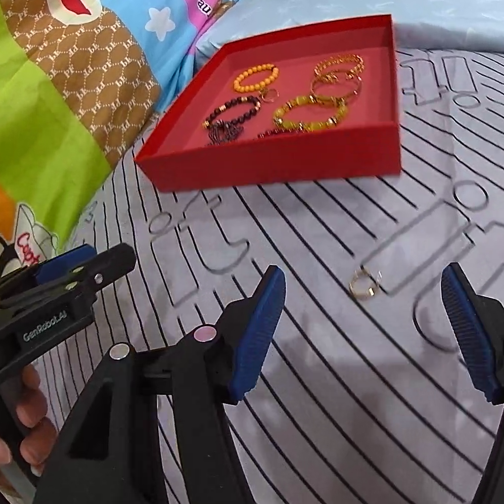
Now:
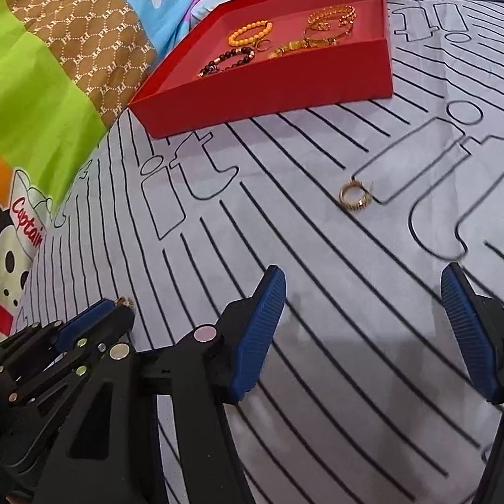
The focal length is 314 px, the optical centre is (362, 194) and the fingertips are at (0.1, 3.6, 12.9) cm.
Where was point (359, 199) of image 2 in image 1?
[367, 288]
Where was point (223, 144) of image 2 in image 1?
[232, 212]
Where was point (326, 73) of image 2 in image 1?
[335, 153]
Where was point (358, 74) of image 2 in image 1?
[367, 154]
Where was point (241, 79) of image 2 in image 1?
[249, 152]
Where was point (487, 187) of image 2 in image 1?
[487, 279]
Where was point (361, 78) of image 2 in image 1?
[370, 158]
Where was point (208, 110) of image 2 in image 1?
[215, 174]
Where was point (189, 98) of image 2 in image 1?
[197, 162]
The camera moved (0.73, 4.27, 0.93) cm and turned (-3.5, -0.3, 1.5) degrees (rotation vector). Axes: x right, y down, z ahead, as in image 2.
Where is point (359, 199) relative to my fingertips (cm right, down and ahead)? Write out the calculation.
Match in image 1: (367, 288)
Lens distortion: small
Without the rotation = (367, 288) rotated by (3.5, 0.3, -1.5) degrees = (371, 267)
Shift in y = 267 - 199 = 68 px
Pixels from centre = 267 - 194 = 73 px
Depth = (focal length * move down - pixels from centre * move ahead) / shift = (314 * 4.27 - 73 * 0.93) / 68 = (1340.78 - 67.89) / 68 = 1272.89 / 68 = 18.7 cm
Right of the camera = (x - centre x) * depth / focal length = (359 - 362) * 18.7 / 314 = -0.2 cm
Down from the camera = (y - centre y) * depth / focal length = (199 - 194) * 18.7 / 314 = 0.3 cm
Offset = (right, down, depth) - fingertips = (-0.2, 0.3, 18.7) - (0.1, 3.6, 12.9) = (-0.3, -3.3, 5.8) cm
Would closing now pinch that exact spot? no
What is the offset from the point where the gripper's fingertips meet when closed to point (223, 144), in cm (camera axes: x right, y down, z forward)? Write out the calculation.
Match in image 1: (232, 212)
Lens distortion: too large to triangulate
Estimated depth ≈ 23.0 cm
Right of the camera ≈ -11.1 cm
Down from the camera ≈ -4.0 cm
Offset = (right, down, depth) - fingertips = (-11.1, -4.0, 23.0) - (0.1, 3.6, 12.9) = (-11.2, -7.6, 10.1) cm
Would closing now pinch that exact spot? no
